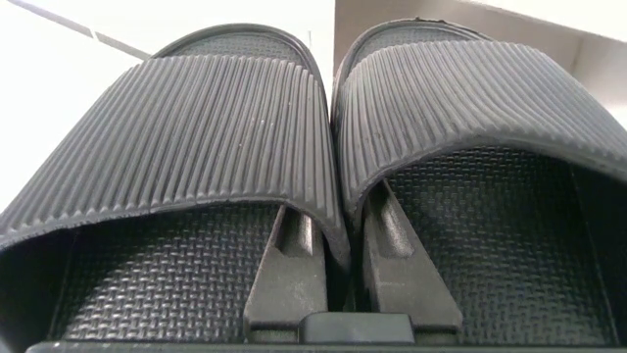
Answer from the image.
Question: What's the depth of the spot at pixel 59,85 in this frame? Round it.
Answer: Somewhere near 1.33m.

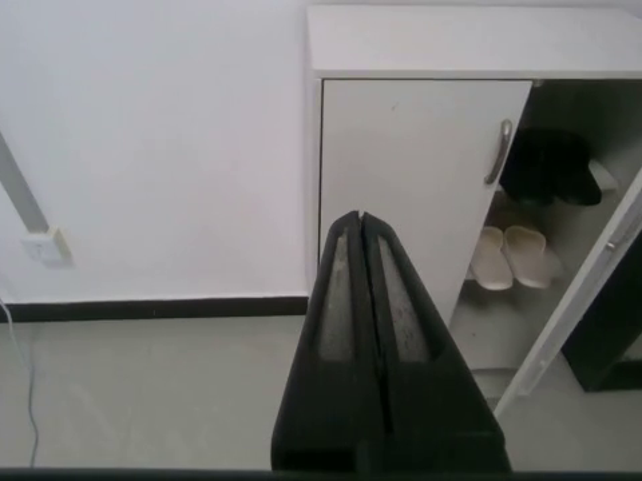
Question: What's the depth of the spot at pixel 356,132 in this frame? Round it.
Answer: Somewhere near 0.59m.

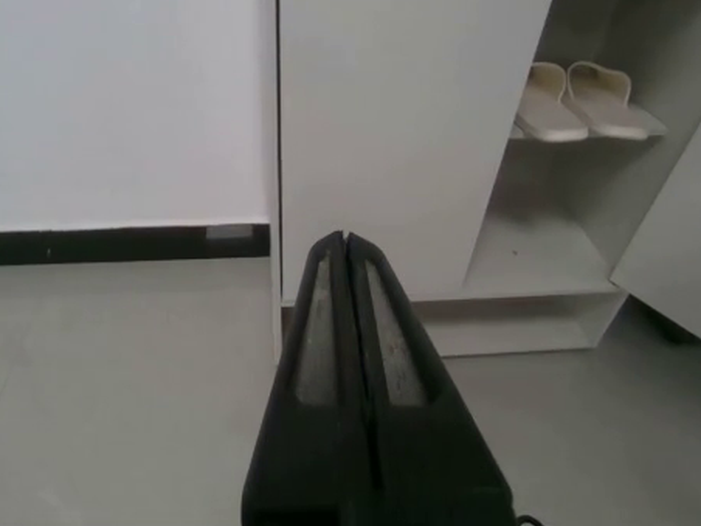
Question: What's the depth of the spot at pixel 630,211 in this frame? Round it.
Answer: Somewhere near 0.84m.

